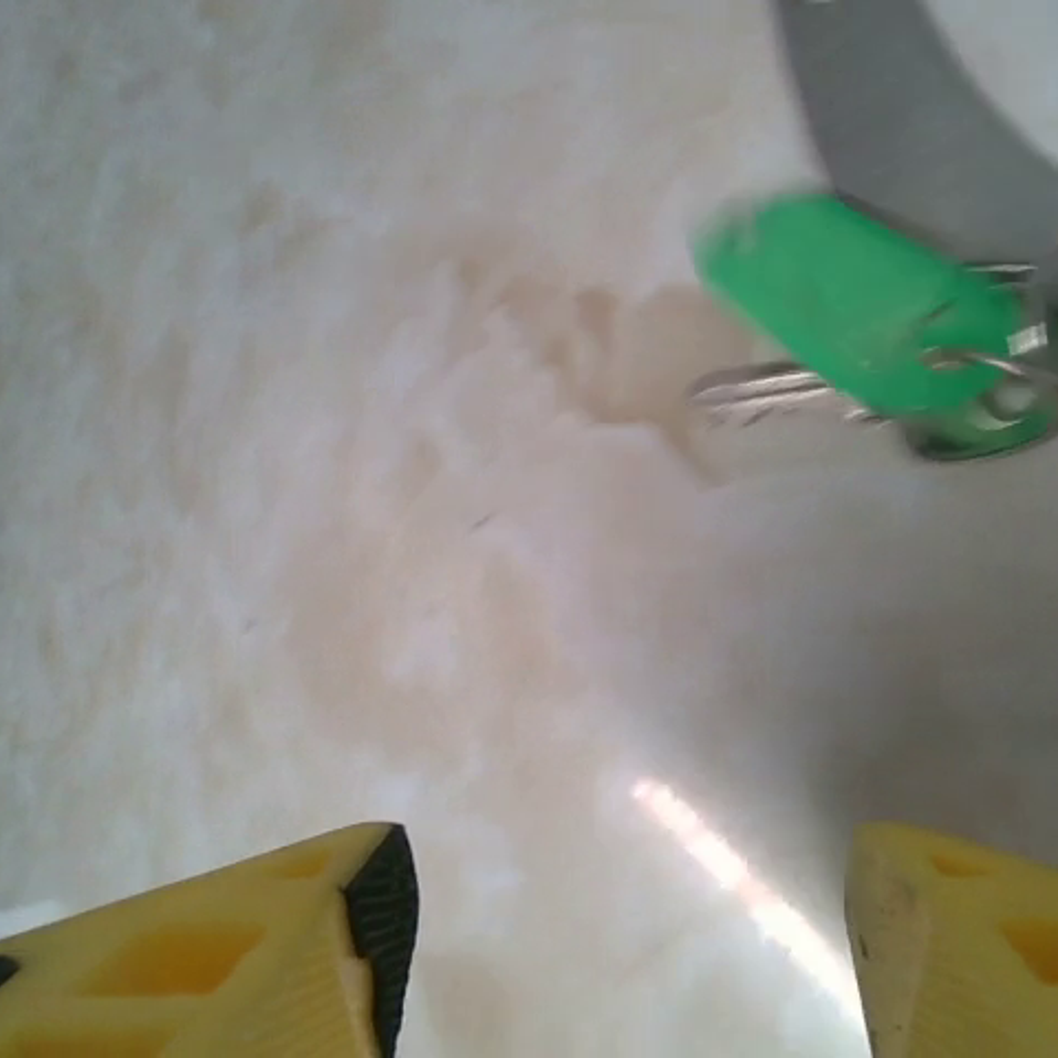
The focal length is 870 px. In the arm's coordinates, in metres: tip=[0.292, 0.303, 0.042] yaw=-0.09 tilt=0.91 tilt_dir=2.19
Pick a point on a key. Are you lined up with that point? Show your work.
Key: pixel (867, 307)
Going straight down, the gripper lands at: (775, 833)
Error right in the picture ≈ 0.020 m
Error up in the picture ≈ 0.067 m
Picture right, in the arm's axes = (cos(yaw), sin(yaw)) = (cos(-0.09), sin(-0.09)) = (0.996, -0.090)
Picture up, in the arm's axes = (-sin(yaw), cos(yaw)) = (0.090, 0.996)
Move = error right * picture right + error up * picture up = 0.020 * (0.996, -0.090) + 0.067 * (0.090, 0.996) = (0.026, 0.065) m
Goal = tip + move = (0.292, 0.303) + (0.026, 0.065) = (0.318, 0.368) m
Length of the move = sqrt(0.026^2 + 0.065^2) = 0.070 m
Lined up (within 0.02 m)? 0.070 >= 0.02, so no
